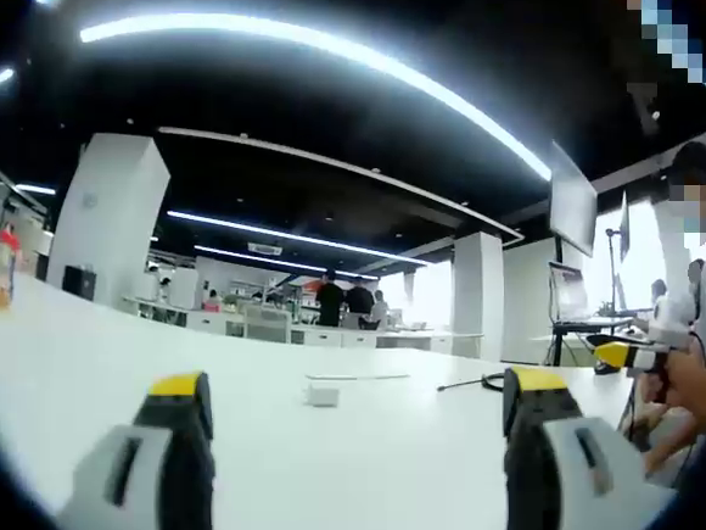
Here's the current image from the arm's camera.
If you measured from the camera, would the surface at 500,396 or the surface at 448,263 be closer? Return JSON.
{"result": "surface at 500,396"}

Measure how far the surface at 432,318 and the surface at 482,368 are from each other. (Unit: feet) Return JSON.
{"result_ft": 17.7}

Which of the surface at 279,87 and the surface at 349,179 is at the greater distance from the camera? Return JSON.
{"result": "surface at 349,179"}

The surface at 279,87 is how far from the surface at 500,396 in feet? Return JSON.
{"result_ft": 9.0}

Is distance camera to the surface at 482,368 smaller than 1ft? Return JSON.
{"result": false}

